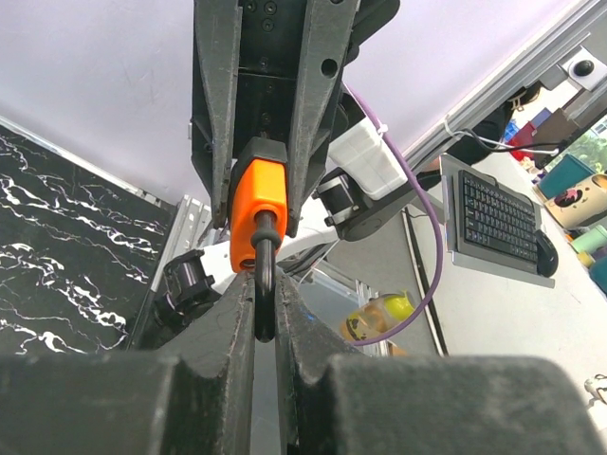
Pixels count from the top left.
dist the shackle @ [264, 249] to pixel [565, 349]? Tell me briefly. Answer: The distance of the shackle @ [264, 249] from pixel [565, 349] is about 247.6cm.
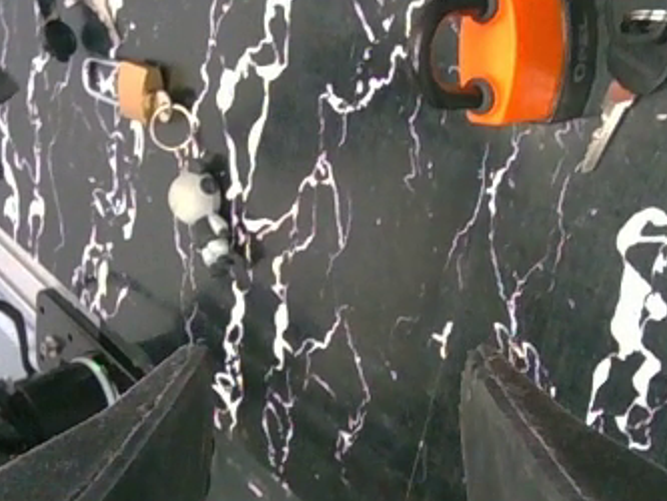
dist the orange padlock @ [515, 49] to pixel [627, 225]? Tell me briefly. Answer: The distance of the orange padlock @ [515, 49] from pixel [627, 225] is about 7.2cm.
